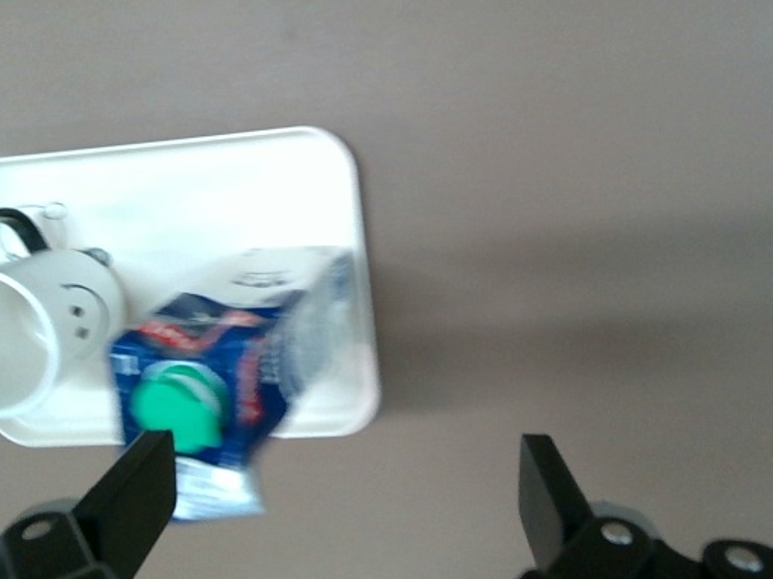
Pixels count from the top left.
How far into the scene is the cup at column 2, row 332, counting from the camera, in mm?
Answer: Approx. 376mm.
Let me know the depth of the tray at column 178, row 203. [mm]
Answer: Approx. 406mm.
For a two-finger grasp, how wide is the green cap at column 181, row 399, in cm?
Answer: Approx. 3.8cm.
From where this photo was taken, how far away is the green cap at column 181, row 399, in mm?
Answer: Approx. 222mm.
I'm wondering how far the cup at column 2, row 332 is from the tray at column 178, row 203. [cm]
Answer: Approx. 13.7cm.
